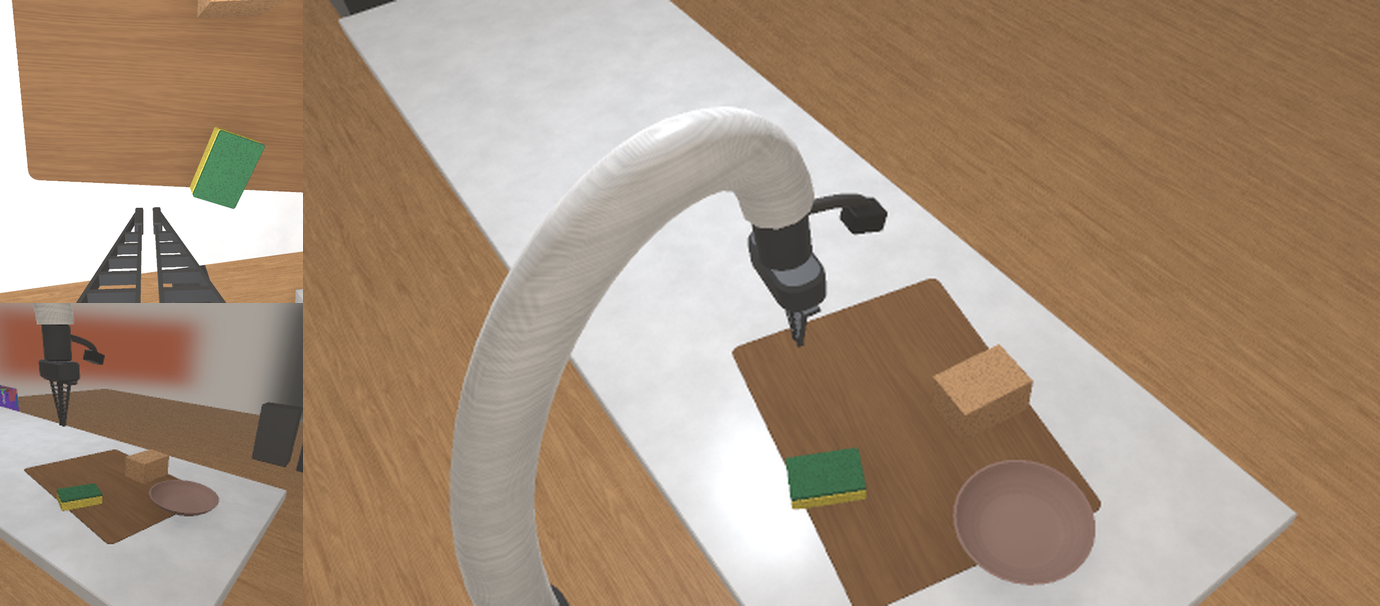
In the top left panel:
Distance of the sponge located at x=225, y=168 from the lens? The sponge located at x=225, y=168 sits about 28.0 centimetres away.
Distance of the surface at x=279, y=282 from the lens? The surface at x=279, y=282 sits about 112.7 centimetres away.
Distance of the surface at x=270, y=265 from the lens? The surface at x=270, y=265 sits about 109.7 centimetres away.
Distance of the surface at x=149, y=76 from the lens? The surface at x=149, y=76 sits about 27.4 centimetres away.
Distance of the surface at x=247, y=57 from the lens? The surface at x=247, y=57 sits about 27.0 centimetres away.
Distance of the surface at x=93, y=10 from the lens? The surface at x=93, y=10 sits about 25.3 centimetres away.
